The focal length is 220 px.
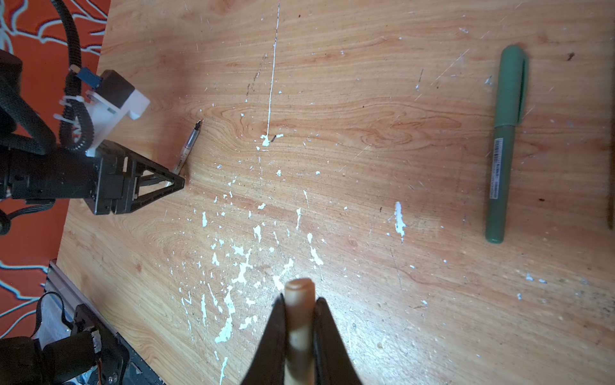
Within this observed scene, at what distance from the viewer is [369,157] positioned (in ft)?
0.70

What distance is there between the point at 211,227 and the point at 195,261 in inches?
2.10

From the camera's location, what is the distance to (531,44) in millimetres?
167

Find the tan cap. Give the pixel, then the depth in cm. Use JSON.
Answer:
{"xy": [299, 320], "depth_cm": 7.9}

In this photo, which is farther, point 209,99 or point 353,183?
point 209,99

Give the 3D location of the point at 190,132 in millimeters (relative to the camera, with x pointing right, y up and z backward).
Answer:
(-177, 83, -344)

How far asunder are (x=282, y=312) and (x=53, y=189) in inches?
11.69

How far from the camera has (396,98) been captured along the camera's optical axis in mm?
208

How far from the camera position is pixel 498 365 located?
0.16 meters

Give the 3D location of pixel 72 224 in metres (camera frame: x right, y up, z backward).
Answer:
(-0.542, -0.082, -0.510)

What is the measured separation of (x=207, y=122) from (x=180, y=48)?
0.538 ft

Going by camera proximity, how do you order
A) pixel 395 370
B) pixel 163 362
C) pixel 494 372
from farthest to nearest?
pixel 163 362 → pixel 395 370 → pixel 494 372

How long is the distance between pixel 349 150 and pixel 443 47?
0.385 feet

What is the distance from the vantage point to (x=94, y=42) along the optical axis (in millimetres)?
558

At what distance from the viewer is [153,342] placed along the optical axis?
332mm

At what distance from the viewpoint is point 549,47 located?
162 millimetres

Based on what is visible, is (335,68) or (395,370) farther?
(335,68)

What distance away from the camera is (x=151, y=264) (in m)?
0.36
